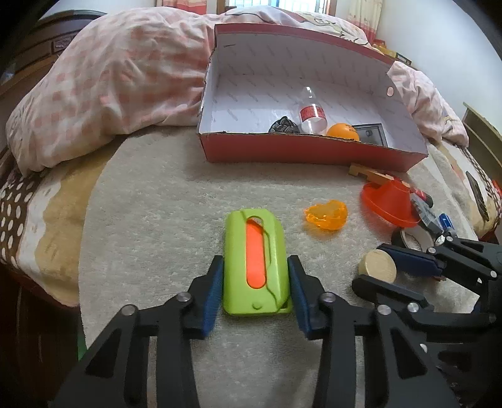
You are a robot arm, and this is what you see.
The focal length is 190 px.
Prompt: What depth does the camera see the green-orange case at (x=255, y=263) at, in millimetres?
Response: 109 mm.

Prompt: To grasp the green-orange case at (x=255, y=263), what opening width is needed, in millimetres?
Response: 37 mm.

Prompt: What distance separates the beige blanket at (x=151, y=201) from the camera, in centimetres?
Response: 15.5 cm.

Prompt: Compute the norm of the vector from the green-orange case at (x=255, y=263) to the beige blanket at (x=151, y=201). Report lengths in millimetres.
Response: 112 mm.

